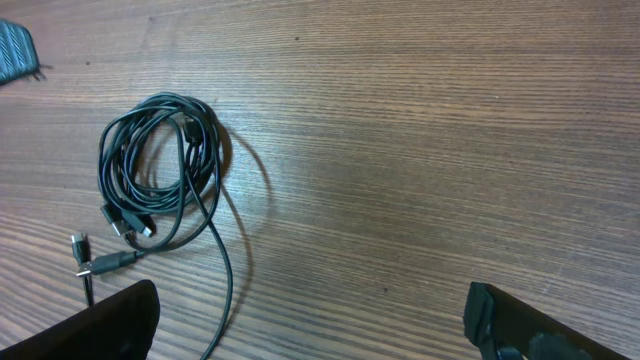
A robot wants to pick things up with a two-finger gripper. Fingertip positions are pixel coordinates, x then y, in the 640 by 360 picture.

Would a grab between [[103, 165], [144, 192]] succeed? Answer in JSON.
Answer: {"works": false, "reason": "too_narrow"}

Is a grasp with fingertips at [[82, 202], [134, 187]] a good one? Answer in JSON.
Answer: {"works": false, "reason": "finger_hits_object"}

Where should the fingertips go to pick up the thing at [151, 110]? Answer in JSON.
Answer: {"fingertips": [[91, 204], [163, 165]]}

